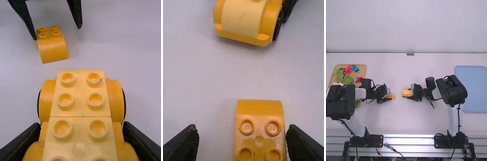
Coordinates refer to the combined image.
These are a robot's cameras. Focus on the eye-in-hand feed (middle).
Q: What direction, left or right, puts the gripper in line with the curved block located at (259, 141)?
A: right
